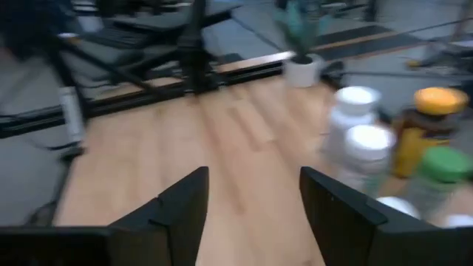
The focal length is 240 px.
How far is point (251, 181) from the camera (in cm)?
46.7
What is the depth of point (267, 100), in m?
0.696
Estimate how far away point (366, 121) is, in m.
0.347
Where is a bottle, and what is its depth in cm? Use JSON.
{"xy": [426, 124], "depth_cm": 32.8}
